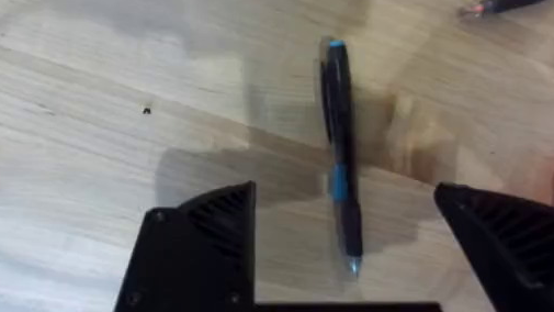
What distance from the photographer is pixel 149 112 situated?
21.6 cm

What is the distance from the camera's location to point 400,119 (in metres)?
0.245

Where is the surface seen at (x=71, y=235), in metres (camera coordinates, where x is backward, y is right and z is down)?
(-0.224, -0.118, 0.046)

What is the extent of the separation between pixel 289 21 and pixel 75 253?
18.0 centimetres

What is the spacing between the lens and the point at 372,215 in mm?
257

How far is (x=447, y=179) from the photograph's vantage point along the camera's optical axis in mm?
260

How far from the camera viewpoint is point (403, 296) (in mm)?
276

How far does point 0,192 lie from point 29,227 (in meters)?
0.025

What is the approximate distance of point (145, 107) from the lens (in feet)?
0.706

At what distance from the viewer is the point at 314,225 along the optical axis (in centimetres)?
25.1

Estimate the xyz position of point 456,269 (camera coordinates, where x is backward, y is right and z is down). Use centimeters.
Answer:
(-27.9, 12.3, 7.8)

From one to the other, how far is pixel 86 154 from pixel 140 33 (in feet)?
0.236

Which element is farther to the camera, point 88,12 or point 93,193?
point 93,193

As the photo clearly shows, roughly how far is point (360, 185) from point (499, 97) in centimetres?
10.1

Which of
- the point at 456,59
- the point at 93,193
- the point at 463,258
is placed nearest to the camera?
the point at 93,193

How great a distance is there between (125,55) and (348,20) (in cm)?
12.2

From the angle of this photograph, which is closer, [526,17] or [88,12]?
[88,12]

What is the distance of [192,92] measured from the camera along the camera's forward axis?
0.716 ft

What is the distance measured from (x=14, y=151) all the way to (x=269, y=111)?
140mm

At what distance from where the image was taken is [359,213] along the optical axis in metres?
0.247

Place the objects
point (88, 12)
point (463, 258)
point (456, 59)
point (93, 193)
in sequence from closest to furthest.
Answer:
point (88, 12) < point (93, 193) < point (456, 59) < point (463, 258)

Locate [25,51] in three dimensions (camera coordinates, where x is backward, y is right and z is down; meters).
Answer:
(-0.198, -0.128, -0.053)

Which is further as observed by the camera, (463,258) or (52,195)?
(463,258)
